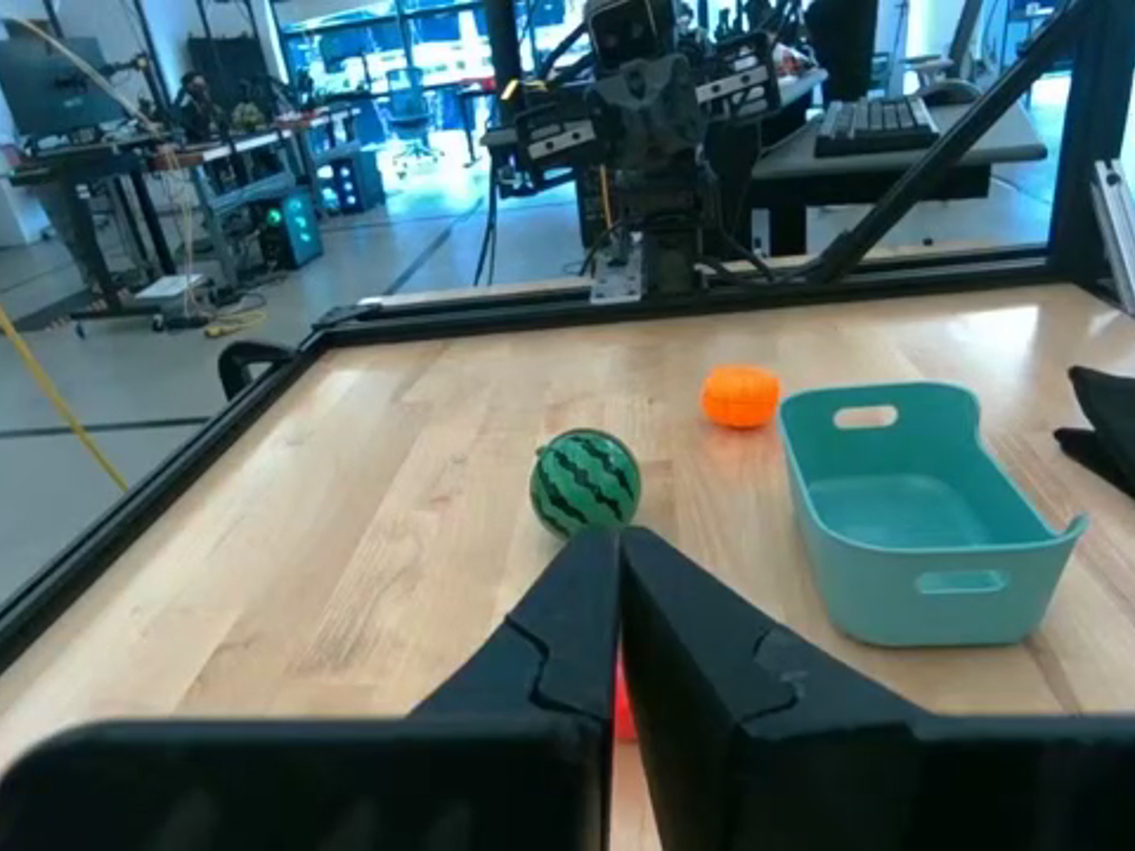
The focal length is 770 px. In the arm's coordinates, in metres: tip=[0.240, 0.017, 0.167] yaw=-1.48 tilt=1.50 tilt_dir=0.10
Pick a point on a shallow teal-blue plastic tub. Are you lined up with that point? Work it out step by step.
Shallow teal-blue plastic tub: at (939, 556)
Where the gripper would land, going straight down: below the image
Offset right in the image ~ 0.125 m
Offset up in the image ~ 0.156 m
Image right, in the arm's axes = (cos(yaw), sin(yaw)) = (cos(-1.48), sin(-1.48)) = (0.091, -0.996)
Image up, in the arm's axes = (-sin(yaw), cos(yaw)) = (0.996, 0.091)
Move = offset right * image right + offset up * image up = 0.125 * (0.091, -0.996) + 0.156 * (0.996, 0.091) = (0.167, -0.110) m
Goal = tip + move = (0.240, 0.017) + (0.167, -0.110) = (0.407, -0.093) m
Distance to move = sqrt(0.167**2 + (-0.110)**2) = 0.200 m
Lined up (within 0.02 m)? 0.200 >= 0.02, so no
